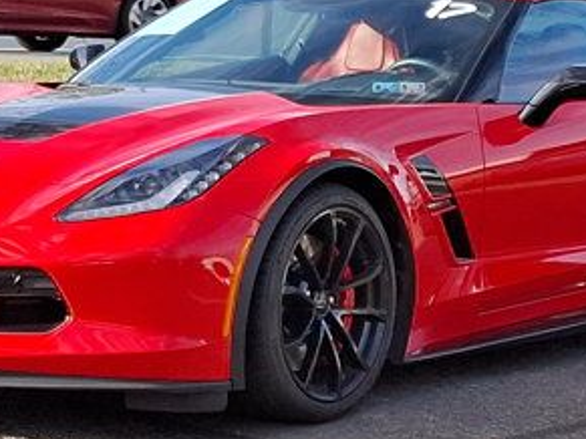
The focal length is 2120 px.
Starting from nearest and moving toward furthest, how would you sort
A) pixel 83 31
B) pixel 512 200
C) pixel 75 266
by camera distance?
pixel 75 266, pixel 512 200, pixel 83 31

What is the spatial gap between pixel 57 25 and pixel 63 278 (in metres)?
16.2

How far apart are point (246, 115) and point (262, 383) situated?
30.9 inches

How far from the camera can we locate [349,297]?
6.12 m

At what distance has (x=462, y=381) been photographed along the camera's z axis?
6.77 metres

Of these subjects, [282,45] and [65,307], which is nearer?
[65,307]

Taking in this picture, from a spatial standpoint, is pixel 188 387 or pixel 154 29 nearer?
pixel 188 387

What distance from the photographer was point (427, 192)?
20.8 feet

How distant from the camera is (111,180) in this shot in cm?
567

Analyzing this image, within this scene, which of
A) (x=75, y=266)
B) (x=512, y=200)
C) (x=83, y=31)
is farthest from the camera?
(x=83, y=31)

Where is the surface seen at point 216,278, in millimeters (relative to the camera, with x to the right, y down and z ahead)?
(-203, 158, 5645)

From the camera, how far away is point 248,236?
571 centimetres

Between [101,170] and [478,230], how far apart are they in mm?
1380

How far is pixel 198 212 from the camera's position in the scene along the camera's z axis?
563 cm

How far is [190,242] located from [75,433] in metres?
0.63

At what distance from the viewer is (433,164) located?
6.38m

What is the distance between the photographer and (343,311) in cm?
610

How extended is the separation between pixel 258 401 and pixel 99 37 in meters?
17.0

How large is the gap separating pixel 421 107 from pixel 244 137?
85 centimetres

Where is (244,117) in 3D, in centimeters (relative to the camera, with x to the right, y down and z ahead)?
(-14, -29, 603)

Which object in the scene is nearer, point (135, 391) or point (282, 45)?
point (135, 391)

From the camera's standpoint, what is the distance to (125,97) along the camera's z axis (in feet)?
21.2

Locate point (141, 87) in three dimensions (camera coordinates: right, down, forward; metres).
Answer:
(-0.48, -0.42, 6.75)
